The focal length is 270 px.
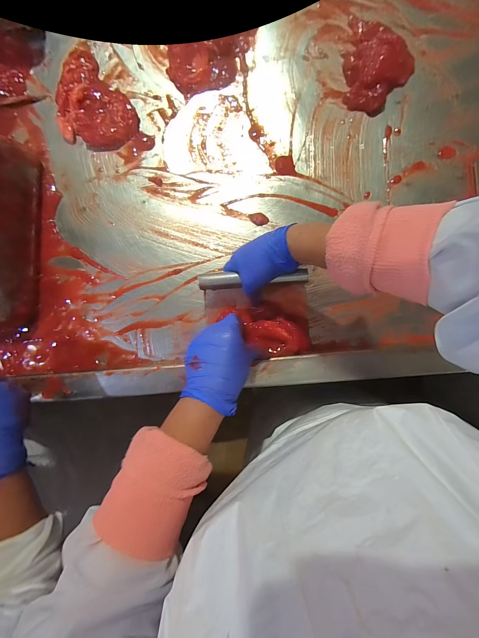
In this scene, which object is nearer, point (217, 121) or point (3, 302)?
point (3, 302)

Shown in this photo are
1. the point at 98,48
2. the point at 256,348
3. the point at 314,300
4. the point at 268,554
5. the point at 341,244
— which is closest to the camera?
the point at 268,554

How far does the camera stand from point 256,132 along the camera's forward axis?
0.44m

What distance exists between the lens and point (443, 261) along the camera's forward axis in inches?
7.87

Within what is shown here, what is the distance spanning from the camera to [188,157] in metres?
0.45

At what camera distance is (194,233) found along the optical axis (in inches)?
17.11

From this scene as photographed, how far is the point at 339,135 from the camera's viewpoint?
0.44 metres

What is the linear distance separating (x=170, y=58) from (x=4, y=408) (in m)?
0.58

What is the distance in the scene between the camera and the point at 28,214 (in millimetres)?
412

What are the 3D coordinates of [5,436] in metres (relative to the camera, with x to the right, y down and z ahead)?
(-0.256, 0.128, 0.295)

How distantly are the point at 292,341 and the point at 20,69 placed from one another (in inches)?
25.40

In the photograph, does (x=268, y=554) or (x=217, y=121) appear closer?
(x=268, y=554)

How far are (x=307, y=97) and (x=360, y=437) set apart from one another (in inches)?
20.28

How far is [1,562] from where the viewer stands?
25.8 cm

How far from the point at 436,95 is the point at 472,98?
0.192 feet

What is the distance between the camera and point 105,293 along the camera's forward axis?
1.394 ft

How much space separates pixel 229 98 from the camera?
447 mm

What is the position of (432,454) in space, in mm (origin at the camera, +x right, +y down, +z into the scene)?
(112, 78, 156)

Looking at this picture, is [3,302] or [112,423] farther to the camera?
[112,423]

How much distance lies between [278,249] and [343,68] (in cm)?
38.2

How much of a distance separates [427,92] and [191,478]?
2.161 ft

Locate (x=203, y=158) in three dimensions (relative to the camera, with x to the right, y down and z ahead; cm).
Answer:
(-5.9, -26.4, 44.4)

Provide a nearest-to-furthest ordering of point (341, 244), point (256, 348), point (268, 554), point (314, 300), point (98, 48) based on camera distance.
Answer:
point (268, 554) < point (341, 244) < point (256, 348) < point (314, 300) < point (98, 48)
